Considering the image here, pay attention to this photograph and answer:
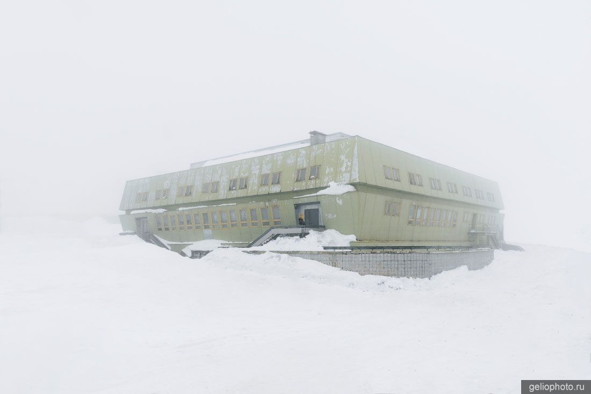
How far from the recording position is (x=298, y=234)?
25781 millimetres

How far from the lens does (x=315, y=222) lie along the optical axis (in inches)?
1086

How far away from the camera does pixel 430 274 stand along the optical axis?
79.1ft

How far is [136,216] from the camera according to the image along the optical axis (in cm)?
4059

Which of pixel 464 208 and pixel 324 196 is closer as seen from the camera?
pixel 324 196

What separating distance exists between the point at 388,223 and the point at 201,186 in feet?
51.4

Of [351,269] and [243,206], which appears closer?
[351,269]

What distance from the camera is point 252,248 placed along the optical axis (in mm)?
26672

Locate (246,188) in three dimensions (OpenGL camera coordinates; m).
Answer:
(-3.63, 0.60, -31.28)

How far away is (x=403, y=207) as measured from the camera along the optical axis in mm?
29109

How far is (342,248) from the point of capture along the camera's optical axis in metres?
23.0

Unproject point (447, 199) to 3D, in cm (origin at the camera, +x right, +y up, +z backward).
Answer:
(1214, -21, -3388)

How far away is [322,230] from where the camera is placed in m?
26.6

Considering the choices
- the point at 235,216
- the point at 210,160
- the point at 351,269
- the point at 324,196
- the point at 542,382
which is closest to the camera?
the point at 542,382

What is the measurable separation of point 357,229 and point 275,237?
5347 millimetres

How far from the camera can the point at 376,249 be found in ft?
83.3

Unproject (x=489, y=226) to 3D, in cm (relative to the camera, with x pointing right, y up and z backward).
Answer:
(1919, -287, -4184)

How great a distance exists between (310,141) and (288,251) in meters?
10.2

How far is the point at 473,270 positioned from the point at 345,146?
13361mm

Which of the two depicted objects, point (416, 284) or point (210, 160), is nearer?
point (416, 284)

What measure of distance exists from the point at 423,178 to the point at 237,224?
1433 centimetres

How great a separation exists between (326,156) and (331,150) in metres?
0.52

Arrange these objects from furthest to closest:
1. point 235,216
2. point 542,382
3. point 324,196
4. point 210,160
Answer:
point 210,160
point 235,216
point 324,196
point 542,382
